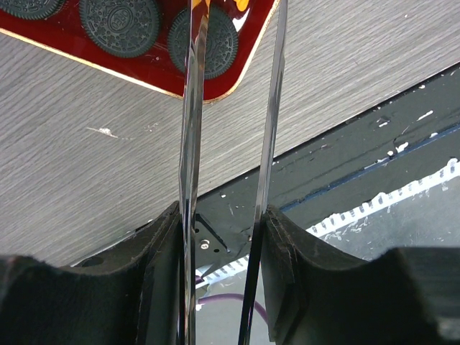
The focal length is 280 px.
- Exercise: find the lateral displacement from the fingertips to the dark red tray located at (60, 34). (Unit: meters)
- Seen from the wrist camera, the dark red tray located at (60, 34) is offset from the fingertips by 0.101 meters to the left.
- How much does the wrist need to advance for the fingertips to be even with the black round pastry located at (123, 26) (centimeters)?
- The approach depth from the fingertips to the black round pastry located at (123, 26) is about 9.4 centimeters.
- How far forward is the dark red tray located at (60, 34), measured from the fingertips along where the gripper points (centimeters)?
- In the pointing direction, the distance still to close between the jaws and the dark red tray located at (60, 34) is 9.6 centimeters.
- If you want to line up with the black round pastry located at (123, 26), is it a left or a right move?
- Aligning the TCP with the black round pastry located at (123, 26) requires a shift to the left.
